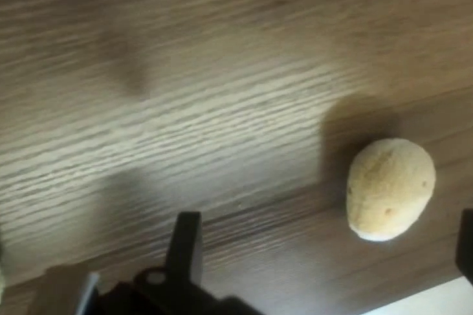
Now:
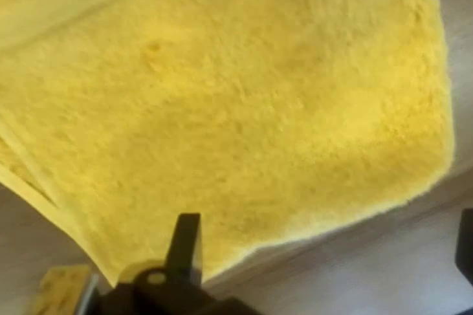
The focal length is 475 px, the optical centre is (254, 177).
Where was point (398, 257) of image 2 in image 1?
out of view
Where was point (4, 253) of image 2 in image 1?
out of view
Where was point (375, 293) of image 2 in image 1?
out of view
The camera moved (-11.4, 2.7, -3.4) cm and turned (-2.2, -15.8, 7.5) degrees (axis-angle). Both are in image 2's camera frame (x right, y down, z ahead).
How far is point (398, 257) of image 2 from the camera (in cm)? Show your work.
Same point in image 1: out of view, so can't triangulate
Depth by eye ~ 29.7 cm
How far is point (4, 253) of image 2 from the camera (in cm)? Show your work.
Same point in image 1: out of view, so can't triangulate
Depth by eye ~ 21.8 cm
